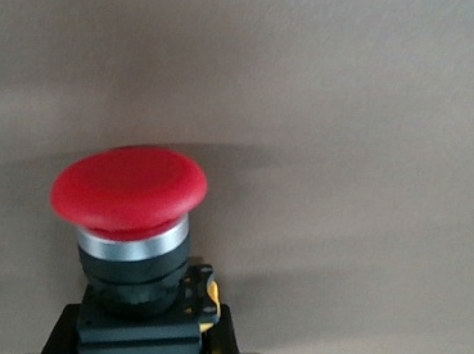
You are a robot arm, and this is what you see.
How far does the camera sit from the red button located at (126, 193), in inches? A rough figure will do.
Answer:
5 inches
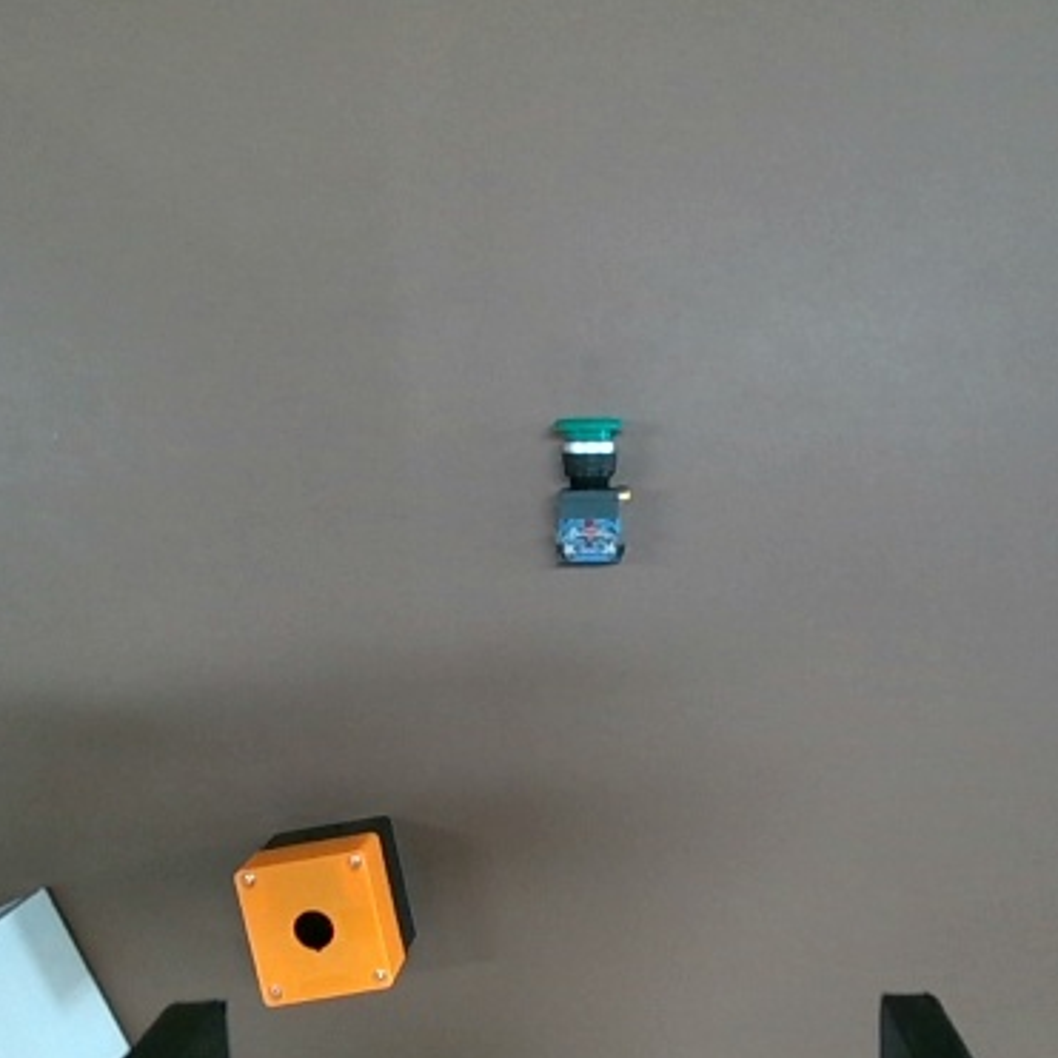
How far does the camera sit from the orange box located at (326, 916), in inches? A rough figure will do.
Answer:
24 inches
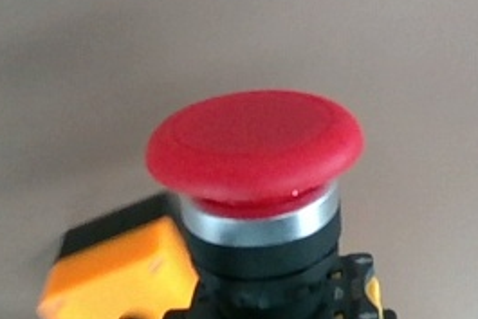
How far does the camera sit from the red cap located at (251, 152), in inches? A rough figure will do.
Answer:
5 inches
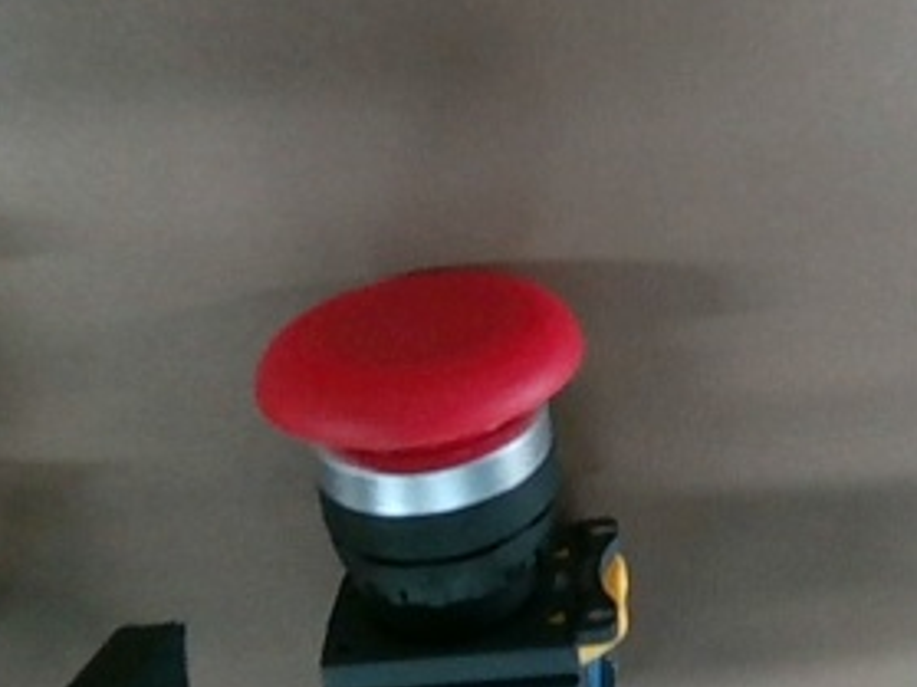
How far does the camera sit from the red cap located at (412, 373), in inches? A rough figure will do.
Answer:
6 inches
